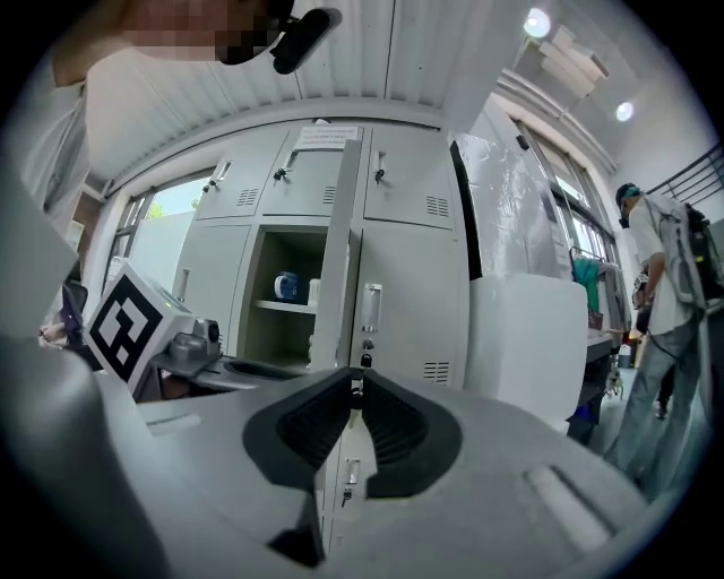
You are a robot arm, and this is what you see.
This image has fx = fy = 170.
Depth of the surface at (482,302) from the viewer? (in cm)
About 40.3 centimeters.
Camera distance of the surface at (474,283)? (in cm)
43.6 centimeters, roughly.
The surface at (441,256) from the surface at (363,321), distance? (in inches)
Close to 10.1 inches.
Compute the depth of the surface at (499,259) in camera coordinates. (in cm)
I'd say 43.3 centimeters.
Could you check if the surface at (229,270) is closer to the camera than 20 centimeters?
no
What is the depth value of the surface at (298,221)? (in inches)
About 16.9 inches.
